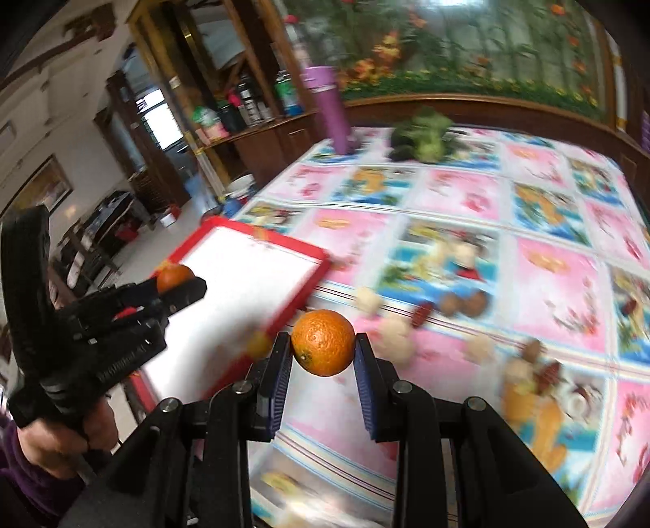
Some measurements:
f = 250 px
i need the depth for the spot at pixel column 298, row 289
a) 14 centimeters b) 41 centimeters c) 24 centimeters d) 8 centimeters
c
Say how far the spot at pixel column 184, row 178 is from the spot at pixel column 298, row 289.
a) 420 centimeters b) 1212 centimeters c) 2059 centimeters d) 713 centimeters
a
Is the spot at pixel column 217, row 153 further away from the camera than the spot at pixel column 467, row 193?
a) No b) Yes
b
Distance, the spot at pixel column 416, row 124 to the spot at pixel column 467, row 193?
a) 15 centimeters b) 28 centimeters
a
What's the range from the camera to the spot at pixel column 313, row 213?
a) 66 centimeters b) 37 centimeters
b
